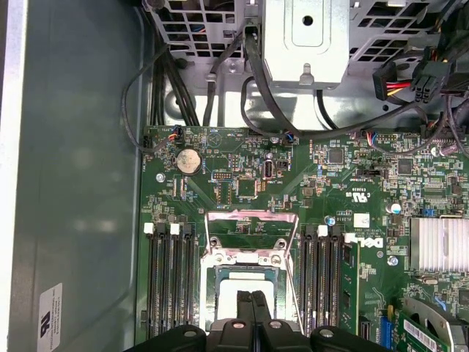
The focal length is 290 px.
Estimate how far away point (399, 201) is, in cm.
24.0
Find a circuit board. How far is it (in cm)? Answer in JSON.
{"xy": [335, 202], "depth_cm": 24.1}
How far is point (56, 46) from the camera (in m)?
0.128
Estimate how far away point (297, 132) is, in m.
0.220
